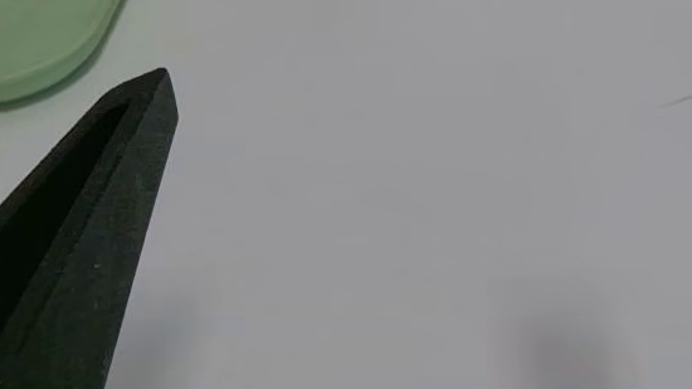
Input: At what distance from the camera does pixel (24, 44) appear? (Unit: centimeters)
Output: Approximately 29.1 centimeters.
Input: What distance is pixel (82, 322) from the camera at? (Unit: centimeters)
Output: Approximately 9.0 centimeters.
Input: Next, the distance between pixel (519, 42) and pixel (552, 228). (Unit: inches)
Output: Approximately 3.3 inches.
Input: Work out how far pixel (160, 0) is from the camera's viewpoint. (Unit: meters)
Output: Approximately 0.308 meters.
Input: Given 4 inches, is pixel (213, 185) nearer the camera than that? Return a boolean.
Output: False
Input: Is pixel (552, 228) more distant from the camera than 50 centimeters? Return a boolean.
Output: False
